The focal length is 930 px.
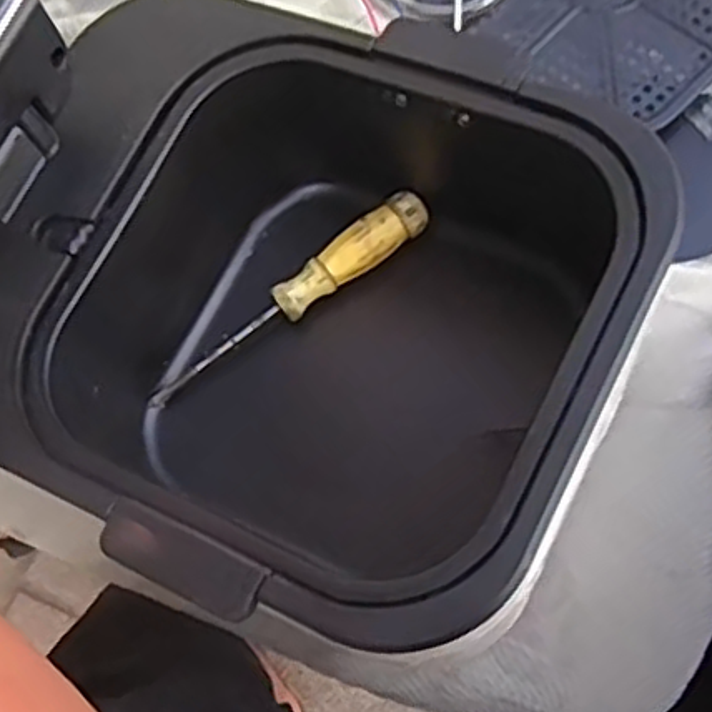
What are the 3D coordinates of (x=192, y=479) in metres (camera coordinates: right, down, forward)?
(-0.096, 0.073, 0.538)

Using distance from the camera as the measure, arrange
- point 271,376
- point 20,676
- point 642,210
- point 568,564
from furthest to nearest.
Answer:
point 271,376 → point 568,564 → point 642,210 → point 20,676

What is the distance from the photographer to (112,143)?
19.52 inches

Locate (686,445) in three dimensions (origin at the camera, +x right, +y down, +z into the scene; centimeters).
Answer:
(19.0, 5.3, 53.9)

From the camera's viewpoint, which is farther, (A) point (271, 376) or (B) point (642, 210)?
(A) point (271, 376)

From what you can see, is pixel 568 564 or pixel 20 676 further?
pixel 568 564

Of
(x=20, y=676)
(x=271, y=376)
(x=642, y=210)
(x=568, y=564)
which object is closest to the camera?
(x=20, y=676)

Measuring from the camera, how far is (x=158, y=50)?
0.510 meters

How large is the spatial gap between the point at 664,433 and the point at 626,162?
0.176 meters

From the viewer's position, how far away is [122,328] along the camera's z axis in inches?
21.97

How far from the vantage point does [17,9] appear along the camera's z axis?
43.6 cm

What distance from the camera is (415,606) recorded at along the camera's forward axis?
0.381 meters

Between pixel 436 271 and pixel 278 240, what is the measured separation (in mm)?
99

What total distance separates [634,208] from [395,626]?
0.213 m

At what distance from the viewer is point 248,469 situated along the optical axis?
54.2 cm

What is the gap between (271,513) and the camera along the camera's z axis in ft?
1.739

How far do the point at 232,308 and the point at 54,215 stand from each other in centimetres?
12.9

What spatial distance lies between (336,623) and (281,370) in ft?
0.706

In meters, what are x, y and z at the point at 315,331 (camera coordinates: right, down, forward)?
(-0.025, -0.013, 0.573)

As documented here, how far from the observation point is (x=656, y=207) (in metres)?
0.424

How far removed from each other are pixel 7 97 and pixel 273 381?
0.692 feet

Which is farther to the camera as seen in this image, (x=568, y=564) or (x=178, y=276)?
(x=178, y=276)

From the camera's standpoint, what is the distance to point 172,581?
39.6 cm
